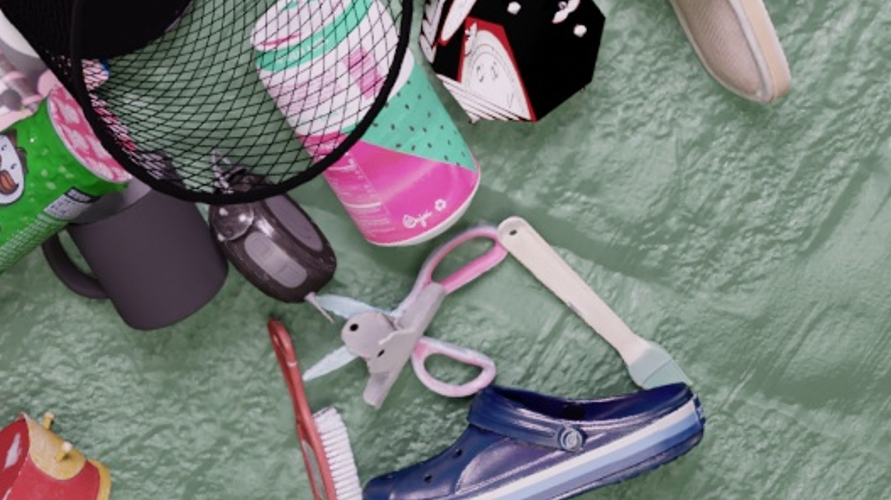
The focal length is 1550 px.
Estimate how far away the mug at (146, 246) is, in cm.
100.2
